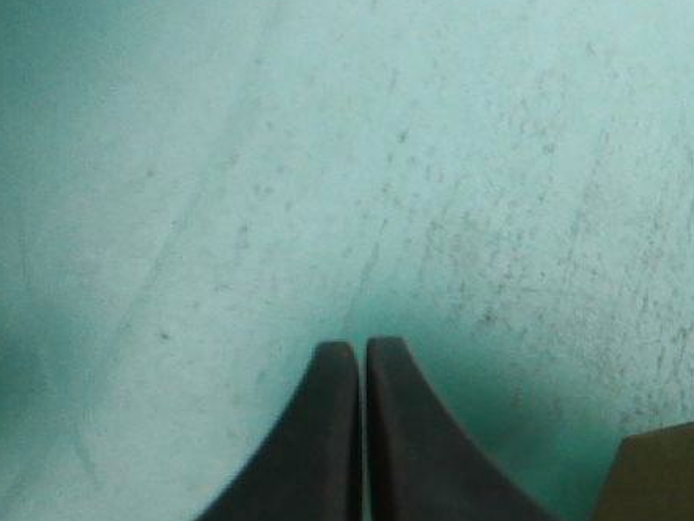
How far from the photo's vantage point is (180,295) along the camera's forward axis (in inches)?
9.72

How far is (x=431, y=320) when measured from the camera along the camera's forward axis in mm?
294

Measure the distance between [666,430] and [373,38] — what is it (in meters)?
0.191

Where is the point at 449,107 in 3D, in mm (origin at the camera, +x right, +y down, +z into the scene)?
(40, -60, 303)

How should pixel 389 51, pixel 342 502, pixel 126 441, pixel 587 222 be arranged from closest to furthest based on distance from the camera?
pixel 342 502, pixel 126 441, pixel 389 51, pixel 587 222

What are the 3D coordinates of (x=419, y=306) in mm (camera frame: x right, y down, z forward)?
(27, 17, 291)

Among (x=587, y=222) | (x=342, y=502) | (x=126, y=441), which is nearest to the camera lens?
(x=342, y=502)

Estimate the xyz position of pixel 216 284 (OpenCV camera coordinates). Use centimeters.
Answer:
(-4.2, 0.7, 25.3)

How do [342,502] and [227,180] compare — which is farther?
[227,180]

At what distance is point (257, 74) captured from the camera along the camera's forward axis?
0.864ft

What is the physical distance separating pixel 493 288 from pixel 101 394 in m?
0.152

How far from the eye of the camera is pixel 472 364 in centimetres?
30.2

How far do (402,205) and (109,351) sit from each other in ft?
0.381

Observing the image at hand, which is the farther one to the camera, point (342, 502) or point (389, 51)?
point (389, 51)

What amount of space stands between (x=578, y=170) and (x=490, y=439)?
121 mm

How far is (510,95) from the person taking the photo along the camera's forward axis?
319mm

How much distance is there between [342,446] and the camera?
0.289 ft

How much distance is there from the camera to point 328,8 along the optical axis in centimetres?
27.8

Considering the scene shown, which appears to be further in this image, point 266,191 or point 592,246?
point 592,246

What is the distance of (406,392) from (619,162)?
281mm

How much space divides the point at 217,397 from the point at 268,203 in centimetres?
6.5

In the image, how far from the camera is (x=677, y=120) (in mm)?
369

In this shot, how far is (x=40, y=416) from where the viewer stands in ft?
0.742
